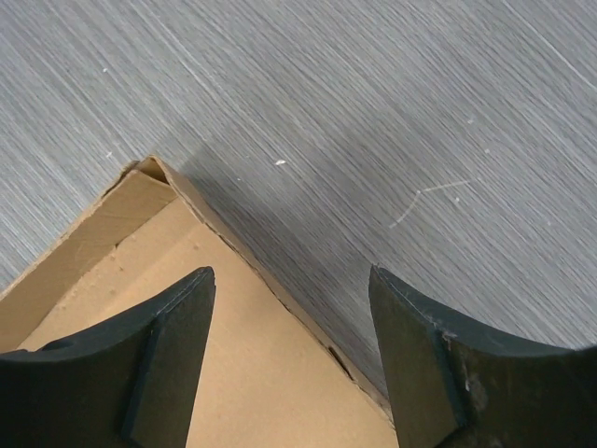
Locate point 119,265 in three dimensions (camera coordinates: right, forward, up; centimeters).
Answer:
(-11.3, 23.7, -2.4)

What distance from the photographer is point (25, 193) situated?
0.793 feet

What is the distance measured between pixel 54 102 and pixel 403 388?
26.7 cm

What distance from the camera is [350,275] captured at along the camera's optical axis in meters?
0.229

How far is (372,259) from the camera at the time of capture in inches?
8.98

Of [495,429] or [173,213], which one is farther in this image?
[173,213]

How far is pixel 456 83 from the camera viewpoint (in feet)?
0.738

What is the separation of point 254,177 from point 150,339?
15.8cm

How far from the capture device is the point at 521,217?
0.223 m

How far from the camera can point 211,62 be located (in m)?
0.234

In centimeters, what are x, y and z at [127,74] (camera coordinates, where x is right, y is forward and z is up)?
(-10.9, 23.7, 10.1)

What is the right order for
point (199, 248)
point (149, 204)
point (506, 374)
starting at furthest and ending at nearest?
point (199, 248), point (149, 204), point (506, 374)

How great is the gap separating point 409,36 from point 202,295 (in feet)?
0.661

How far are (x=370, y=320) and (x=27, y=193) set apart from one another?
240mm

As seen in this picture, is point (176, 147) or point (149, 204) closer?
point (149, 204)

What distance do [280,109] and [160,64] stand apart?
0.275ft

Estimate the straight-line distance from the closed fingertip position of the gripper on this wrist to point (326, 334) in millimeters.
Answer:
97

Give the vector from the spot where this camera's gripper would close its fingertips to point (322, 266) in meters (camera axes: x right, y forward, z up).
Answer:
(0.020, 0.081, -0.006)

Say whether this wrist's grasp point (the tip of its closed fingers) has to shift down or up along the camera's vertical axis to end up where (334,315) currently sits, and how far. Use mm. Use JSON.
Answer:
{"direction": "down", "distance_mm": 36}

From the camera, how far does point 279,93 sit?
0.759ft

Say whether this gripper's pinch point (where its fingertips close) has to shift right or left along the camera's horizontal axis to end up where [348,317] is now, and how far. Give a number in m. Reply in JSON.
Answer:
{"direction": "right", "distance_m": 0.036}

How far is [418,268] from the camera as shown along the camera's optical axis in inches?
8.92

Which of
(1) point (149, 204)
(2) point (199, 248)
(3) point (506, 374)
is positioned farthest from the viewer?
(2) point (199, 248)

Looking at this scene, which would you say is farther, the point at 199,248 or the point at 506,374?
the point at 199,248

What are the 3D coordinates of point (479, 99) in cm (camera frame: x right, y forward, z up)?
(11.5, 22.4, 8.0)

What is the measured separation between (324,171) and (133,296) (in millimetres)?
147

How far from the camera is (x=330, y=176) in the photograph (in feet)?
0.754
